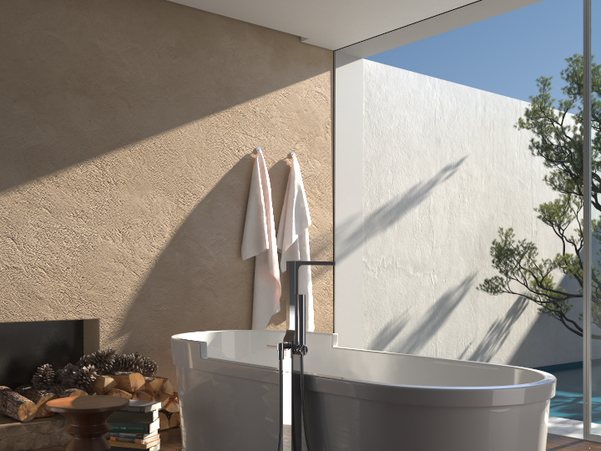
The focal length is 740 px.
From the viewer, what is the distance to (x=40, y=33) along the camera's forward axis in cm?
483

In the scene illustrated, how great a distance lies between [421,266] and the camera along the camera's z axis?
7.22 metres

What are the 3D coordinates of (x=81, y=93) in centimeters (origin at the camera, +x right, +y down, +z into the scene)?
(-148, -89, 499)

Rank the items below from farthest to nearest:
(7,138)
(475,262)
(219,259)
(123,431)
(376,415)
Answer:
(475,262), (219,259), (7,138), (123,431), (376,415)

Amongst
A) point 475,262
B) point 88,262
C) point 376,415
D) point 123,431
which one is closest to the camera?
point 376,415

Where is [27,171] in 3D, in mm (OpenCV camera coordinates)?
(-1757, -346, 4710)

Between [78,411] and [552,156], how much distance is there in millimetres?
5239

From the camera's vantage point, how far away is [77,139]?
16.2 feet

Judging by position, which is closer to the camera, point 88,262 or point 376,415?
point 376,415

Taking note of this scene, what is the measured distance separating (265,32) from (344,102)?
0.99 metres

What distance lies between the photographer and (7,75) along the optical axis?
467 centimetres

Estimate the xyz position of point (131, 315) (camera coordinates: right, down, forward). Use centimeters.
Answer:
(-119, 63, 513)

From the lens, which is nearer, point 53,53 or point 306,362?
point 306,362

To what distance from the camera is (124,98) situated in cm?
521

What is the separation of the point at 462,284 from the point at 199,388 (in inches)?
184

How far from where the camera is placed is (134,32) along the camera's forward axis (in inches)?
208

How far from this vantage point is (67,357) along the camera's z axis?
5.05m

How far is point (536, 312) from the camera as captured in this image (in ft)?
27.9

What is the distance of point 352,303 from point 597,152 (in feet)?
8.44

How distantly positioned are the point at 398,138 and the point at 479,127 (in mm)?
1293

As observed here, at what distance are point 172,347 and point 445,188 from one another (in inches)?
175

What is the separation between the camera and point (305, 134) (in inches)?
249

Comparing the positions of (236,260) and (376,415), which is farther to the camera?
(236,260)
